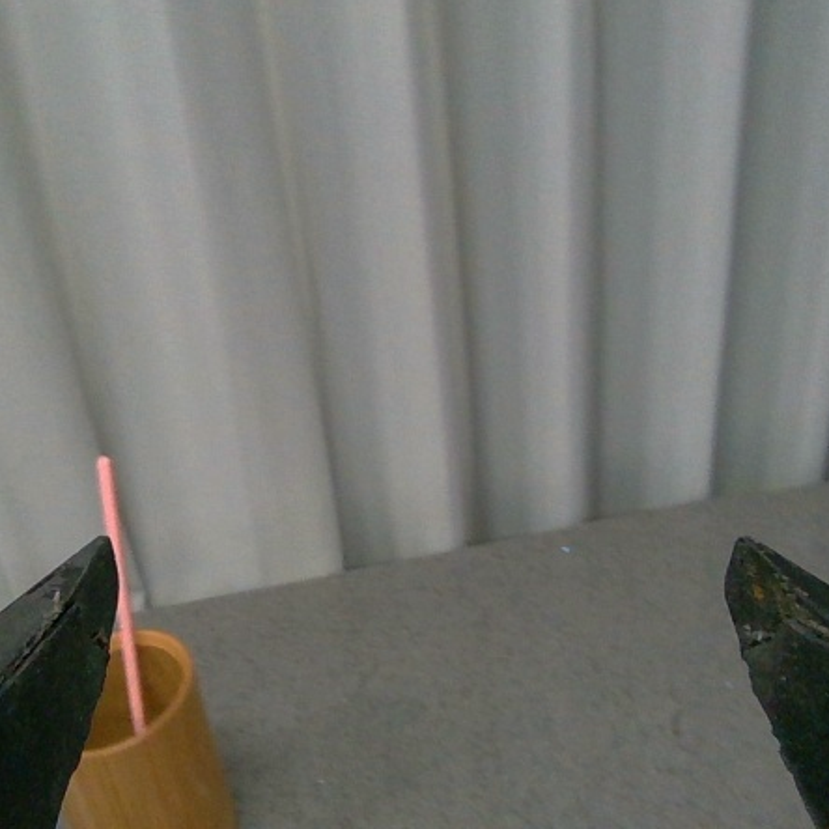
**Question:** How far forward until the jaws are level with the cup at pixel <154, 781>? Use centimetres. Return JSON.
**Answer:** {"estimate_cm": 13.0}

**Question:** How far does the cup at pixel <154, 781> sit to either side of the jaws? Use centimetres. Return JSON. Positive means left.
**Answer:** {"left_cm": 9.7}

